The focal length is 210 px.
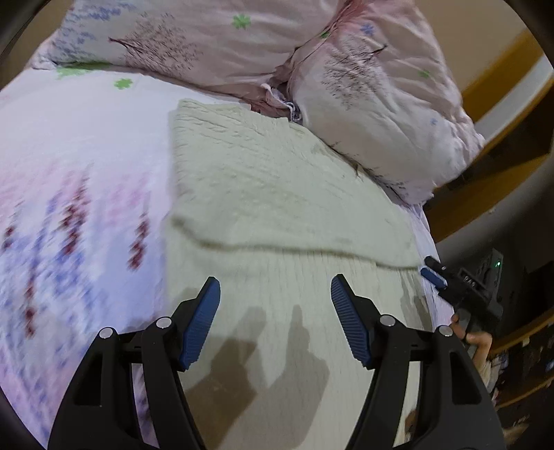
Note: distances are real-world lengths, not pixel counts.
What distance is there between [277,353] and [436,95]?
466 millimetres

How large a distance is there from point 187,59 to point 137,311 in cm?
27.4

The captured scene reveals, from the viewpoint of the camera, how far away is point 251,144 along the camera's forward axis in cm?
23.2

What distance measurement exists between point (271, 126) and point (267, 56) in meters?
0.109

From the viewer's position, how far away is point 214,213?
15.8 centimetres

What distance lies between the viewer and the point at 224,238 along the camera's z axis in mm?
154

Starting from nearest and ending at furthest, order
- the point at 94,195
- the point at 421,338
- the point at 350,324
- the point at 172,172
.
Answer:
the point at 421,338 → the point at 350,324 → the point at 94,195 → the point at 172,172

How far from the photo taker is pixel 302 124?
31.8 cm

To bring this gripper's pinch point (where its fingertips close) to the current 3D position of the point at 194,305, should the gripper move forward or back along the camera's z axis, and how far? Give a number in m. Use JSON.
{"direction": "back", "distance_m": 0.047}

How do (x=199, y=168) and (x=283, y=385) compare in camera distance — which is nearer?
(x=283, y=385)

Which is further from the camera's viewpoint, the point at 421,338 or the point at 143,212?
the point at 143,212

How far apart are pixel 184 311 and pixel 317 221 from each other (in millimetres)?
177

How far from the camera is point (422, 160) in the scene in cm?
35.6

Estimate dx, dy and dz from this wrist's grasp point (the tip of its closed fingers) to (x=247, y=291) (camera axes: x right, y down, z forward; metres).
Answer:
(-0.020, 0.011, 0.013)

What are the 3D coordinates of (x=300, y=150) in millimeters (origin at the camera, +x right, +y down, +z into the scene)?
(33, -106, 290)

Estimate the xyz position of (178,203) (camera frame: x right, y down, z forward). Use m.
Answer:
(-0.070, -0.016, 0.141)

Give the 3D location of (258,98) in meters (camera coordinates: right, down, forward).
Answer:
(-0.028, -0.200, 0.292)

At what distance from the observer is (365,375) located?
0.513ft

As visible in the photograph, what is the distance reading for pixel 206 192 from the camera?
162 mm

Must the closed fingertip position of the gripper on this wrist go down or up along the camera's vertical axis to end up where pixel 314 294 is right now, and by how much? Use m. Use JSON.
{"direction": "down", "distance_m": 0.025}

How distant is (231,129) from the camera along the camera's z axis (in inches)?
8.90

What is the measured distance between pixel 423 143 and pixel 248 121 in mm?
337

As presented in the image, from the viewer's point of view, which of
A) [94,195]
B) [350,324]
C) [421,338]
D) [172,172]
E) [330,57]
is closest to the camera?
[421,338]

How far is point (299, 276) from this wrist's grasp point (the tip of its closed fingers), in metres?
0.050

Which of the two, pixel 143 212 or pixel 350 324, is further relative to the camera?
pixel 143 212

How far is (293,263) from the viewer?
0.592 ft

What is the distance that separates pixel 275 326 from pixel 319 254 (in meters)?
0.088
